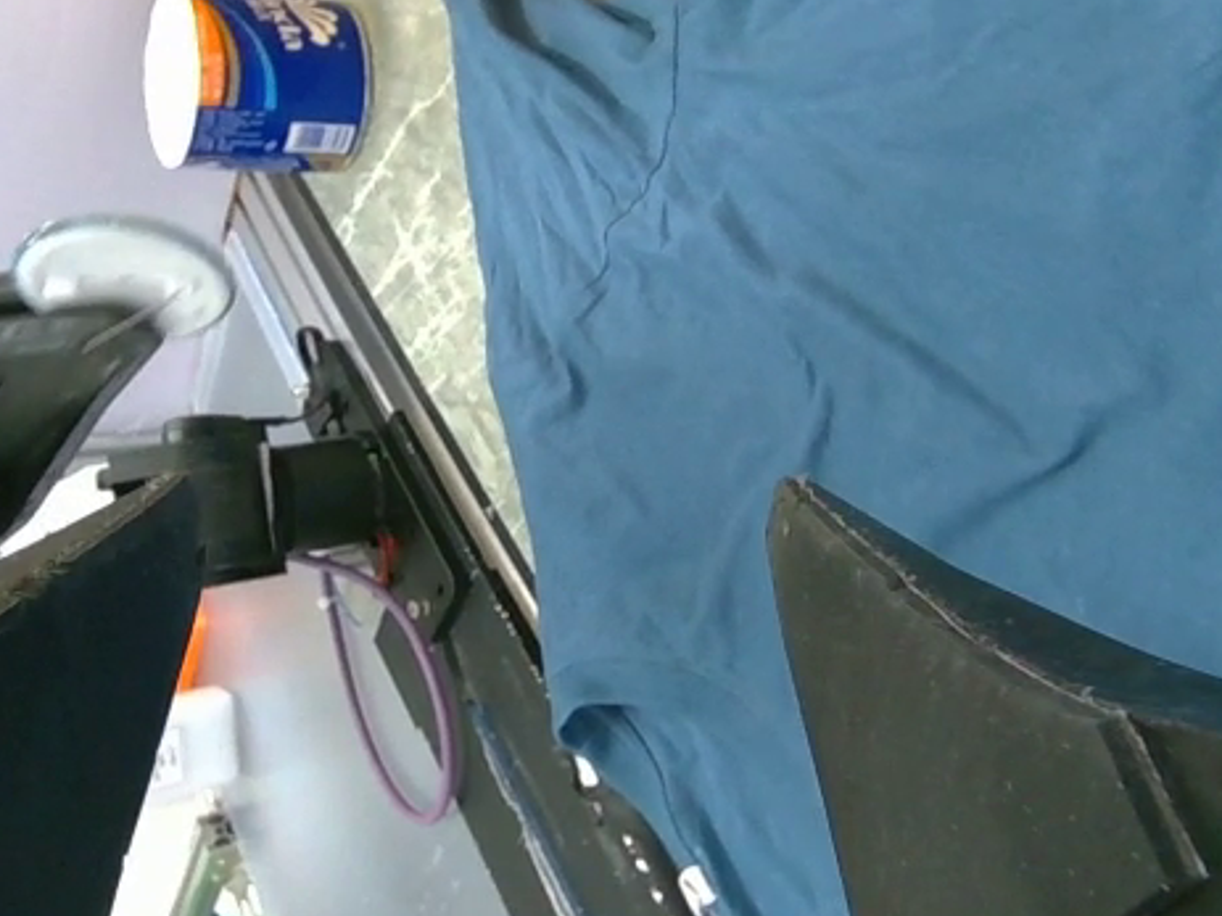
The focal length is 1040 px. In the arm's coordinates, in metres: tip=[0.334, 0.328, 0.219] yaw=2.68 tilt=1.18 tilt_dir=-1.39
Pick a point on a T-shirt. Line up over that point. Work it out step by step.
T-shirt: pixel (935, 209)
Where the gripper would land: (1154, 430)
Offset right in the picture ≈ -0.062 m
Offset up in the picture ≈ 0.061 m
Picture right, in the arm's axes = (cos(yaw), sin(yaw)) = (cos(2.68), sin(2.68)) = (-0.895, 0.445)
Picture up, in the arm's axes = (-sin(yaw), cos(yaw)) = (-0.445, -0.895)
Move = offset right × picture right + offset up × picture up = -0.062 × (-0.895, 0.445) + 0.061 × (-0.445, -0.895) = (0.028, -0.082) m
Goal = tip + move = (0.334, 0.328) + (0.028, -0.082) = (0.362, 0.246) m
Length of the move = √(0.028² + (-0.082)²) = 0.087 m
Lined up before the move (within 0.02 m)? 0.087 ≥ 0.02, so no
